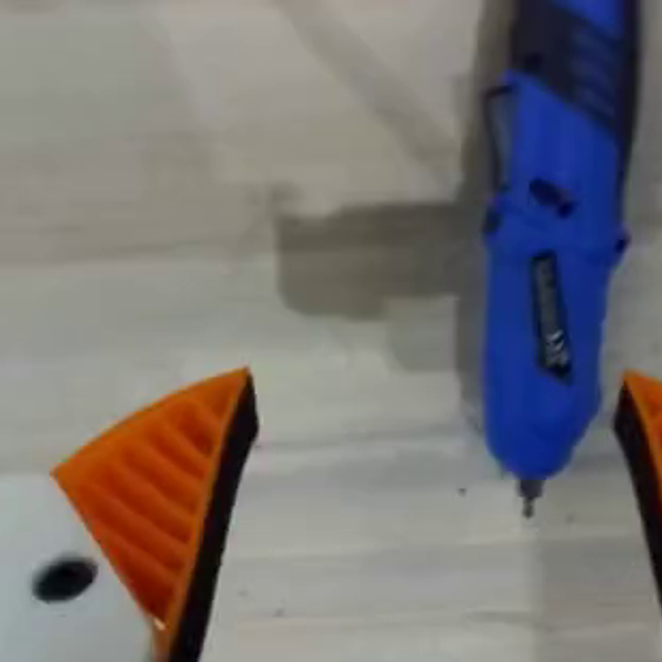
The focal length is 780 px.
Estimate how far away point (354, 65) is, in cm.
29.3
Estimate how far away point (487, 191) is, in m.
0.312
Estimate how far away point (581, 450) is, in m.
0.357
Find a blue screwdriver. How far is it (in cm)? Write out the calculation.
Pixel: (564, 99)
Endpoints: (490, 255), (619, 259)
Apparent size = sqrt((619 - 490)^2 + (259 - 255)^2) = 129 px
Real size: about 4.7 cm
Distance from the camera = focal length * real size / apparent size = 780 * 4.7 / 129 = 28.4 cm
